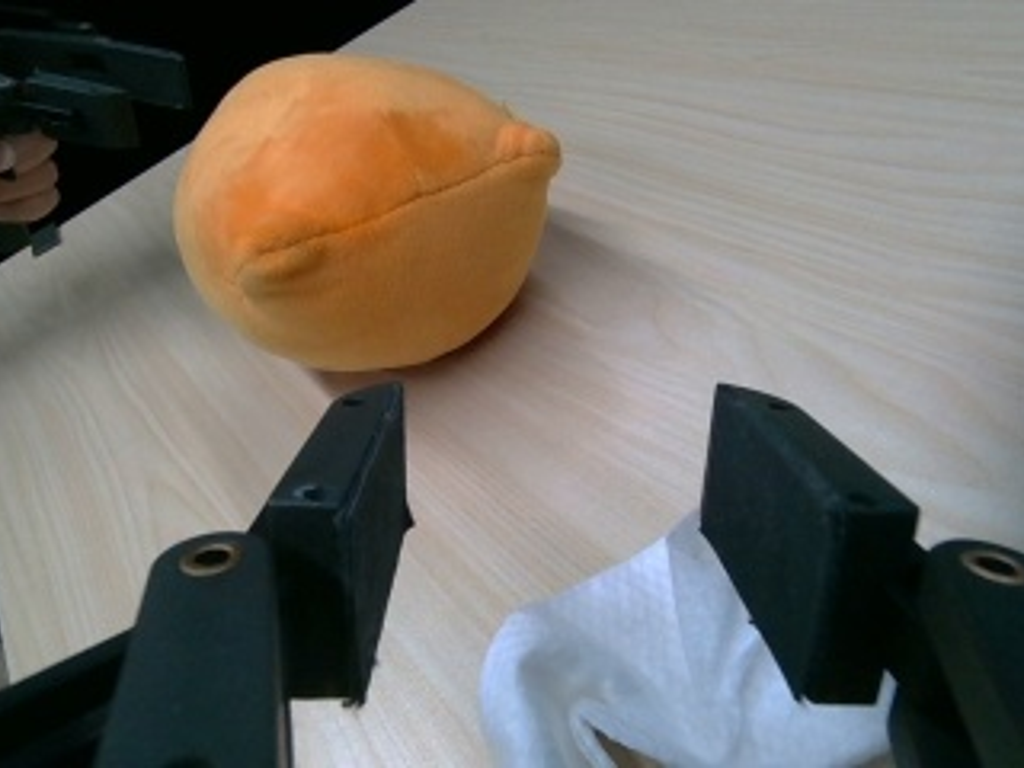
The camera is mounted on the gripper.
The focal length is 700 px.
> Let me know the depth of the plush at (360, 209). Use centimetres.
20.1 centimetres.
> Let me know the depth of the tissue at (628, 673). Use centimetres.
15.8 centimetres.
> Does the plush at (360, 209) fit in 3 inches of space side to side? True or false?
False.
